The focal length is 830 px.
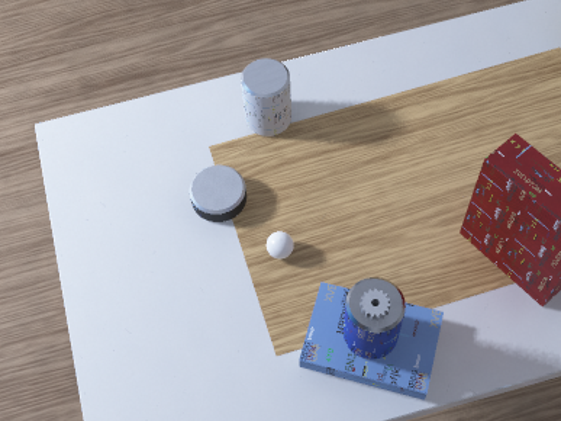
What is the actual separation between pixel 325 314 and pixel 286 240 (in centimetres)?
12.3

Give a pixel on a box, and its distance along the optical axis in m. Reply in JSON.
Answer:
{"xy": [532, 219], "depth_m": 1.055}

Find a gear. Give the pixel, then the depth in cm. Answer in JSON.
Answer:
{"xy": [371, 309], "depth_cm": 102.2}

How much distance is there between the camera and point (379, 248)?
48.35 inches

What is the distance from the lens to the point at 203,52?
2241mm

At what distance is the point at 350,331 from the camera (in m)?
1.069

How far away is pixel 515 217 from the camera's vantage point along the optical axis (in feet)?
3.556

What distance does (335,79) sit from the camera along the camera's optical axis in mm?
1379

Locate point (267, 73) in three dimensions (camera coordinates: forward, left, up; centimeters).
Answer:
(125.2, 2.0, 20.5)

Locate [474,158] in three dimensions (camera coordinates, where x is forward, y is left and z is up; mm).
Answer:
(1296, -299, 79)

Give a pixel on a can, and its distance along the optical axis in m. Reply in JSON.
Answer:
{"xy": [267, 96], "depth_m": 1.234}

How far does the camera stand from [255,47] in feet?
7.361

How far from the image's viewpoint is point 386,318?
1.029 meters

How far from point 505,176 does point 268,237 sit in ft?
1.148

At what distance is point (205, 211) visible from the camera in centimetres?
123.2

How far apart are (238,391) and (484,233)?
0.406 metres
